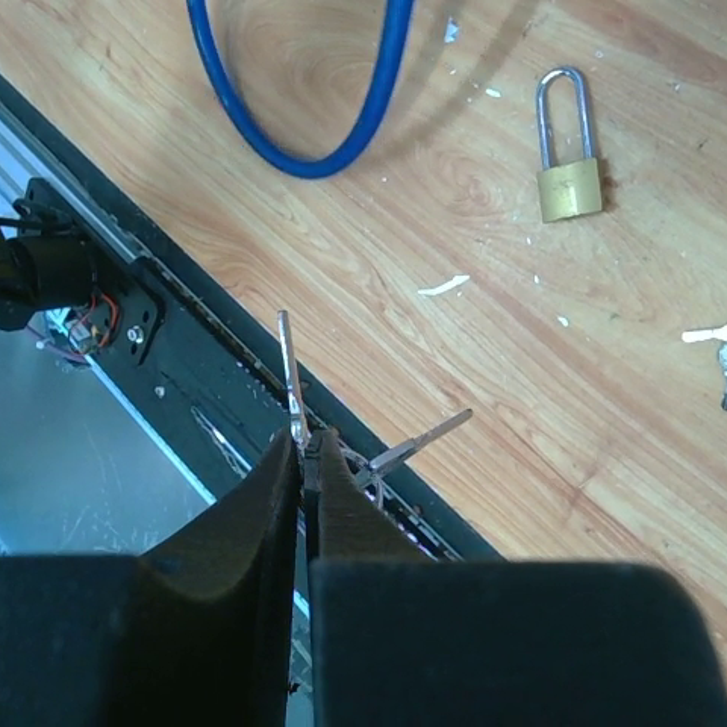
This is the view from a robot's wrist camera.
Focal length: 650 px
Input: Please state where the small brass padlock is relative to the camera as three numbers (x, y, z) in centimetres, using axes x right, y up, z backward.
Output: (11.5, 7.9, -31.8)
